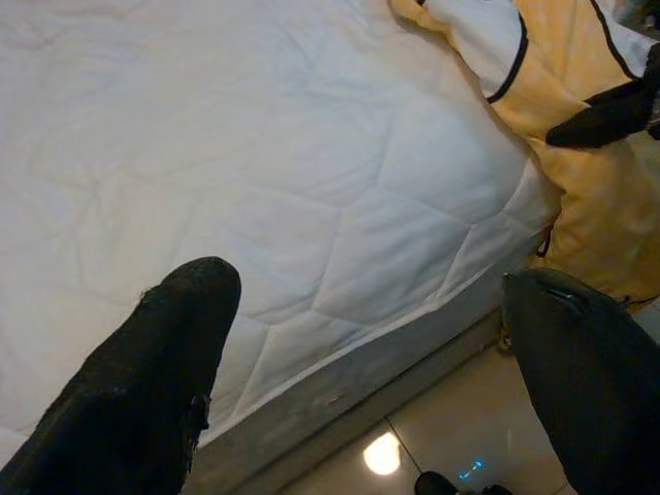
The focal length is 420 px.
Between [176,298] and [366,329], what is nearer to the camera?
[176,298]

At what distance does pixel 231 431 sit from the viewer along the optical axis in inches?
15.16

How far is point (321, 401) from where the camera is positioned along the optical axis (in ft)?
1.527

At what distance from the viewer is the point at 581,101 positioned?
315mm

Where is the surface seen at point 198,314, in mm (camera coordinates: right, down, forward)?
(-24, 11, 76)

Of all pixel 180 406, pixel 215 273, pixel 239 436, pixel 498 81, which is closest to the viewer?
pixel 180 406

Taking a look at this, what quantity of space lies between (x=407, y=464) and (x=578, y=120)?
67.7 centimetres

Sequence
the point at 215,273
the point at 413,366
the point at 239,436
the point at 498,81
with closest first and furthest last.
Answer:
1. the point at 215,273
2. the point at 498,81
3. the point at 239,436
4. the point at 413,366

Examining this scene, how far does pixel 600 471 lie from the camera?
6.5 centimetres

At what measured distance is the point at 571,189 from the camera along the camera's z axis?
14.18 inches

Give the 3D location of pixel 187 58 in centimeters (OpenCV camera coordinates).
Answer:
(-15.8, -20.9, 45.0)

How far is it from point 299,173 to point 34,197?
0.852ft

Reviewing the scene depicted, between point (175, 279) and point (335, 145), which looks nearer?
point (175, 279)

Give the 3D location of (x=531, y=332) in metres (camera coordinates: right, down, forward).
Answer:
(0.041, 0.017, 0.087)

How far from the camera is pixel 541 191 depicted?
1.260 feet

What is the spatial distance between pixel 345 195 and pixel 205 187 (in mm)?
124

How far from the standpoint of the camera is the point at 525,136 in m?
0.352

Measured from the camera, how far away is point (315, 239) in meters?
0.340

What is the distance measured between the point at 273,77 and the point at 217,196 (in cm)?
13.9

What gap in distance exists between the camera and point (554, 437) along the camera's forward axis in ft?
0.252

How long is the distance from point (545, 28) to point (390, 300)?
0.919ft

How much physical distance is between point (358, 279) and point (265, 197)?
4.09 inches

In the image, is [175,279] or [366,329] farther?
[366,329]
